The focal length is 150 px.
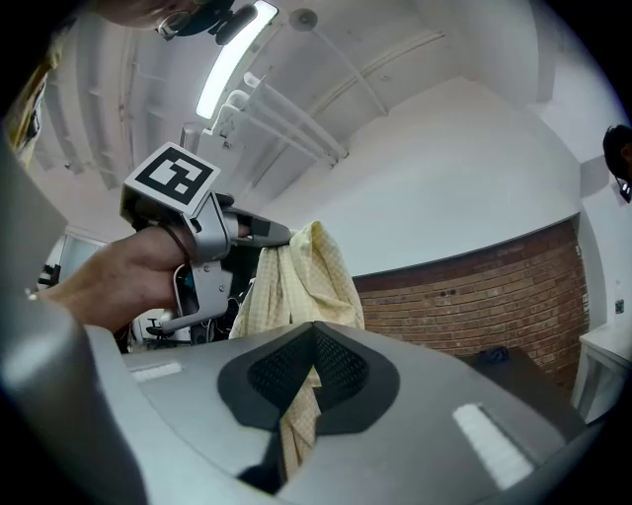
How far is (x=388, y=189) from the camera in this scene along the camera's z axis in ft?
3.74

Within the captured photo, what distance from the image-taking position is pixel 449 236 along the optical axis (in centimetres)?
76.7

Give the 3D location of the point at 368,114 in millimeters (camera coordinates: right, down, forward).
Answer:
(608, -1561, 1311)

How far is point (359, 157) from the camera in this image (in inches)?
55.80

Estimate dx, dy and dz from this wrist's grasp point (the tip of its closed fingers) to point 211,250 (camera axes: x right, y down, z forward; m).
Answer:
(-0.083, -0.053, 0.007)

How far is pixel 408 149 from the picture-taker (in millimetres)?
1034

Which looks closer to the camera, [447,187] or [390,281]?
[447,187]

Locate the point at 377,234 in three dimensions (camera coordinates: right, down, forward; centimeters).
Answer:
(50.3, -13.0, 115.8)

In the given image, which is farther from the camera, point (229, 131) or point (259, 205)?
point (259, 205)

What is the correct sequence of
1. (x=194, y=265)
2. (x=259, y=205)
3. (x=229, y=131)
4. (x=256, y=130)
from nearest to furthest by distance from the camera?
1. (x=194, y=265)
2. (x=229, y=131)
3. (x=256, y=130)
4. (x=259, y=205)

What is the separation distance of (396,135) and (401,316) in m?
1.63

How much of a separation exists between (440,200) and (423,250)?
1.228ft

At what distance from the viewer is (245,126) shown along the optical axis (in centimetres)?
147.5

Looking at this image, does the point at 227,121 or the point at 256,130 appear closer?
the point at 227,121

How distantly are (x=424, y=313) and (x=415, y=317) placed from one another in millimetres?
73

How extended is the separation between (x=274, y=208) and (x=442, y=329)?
9.349ft

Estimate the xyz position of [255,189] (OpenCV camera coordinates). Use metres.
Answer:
(-1.098, -1.094, 2.483)

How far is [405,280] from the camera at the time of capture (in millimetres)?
1044

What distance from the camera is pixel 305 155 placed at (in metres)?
1.88

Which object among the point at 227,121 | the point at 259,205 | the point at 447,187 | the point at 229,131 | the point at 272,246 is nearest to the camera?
the point at 272,246

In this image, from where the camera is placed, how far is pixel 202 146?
3.977 feet

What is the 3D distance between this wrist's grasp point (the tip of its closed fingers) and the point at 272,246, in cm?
11.2

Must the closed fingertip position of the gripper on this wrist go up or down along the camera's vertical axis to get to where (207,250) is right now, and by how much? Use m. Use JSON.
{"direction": "up", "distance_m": 0.053}

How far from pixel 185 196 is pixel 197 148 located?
6.513ft

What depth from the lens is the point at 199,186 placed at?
0.11 metres

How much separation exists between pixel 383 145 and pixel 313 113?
0.87m

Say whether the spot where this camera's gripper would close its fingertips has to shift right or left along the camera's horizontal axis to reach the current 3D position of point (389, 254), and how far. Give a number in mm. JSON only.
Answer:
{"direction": "right", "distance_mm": 562}
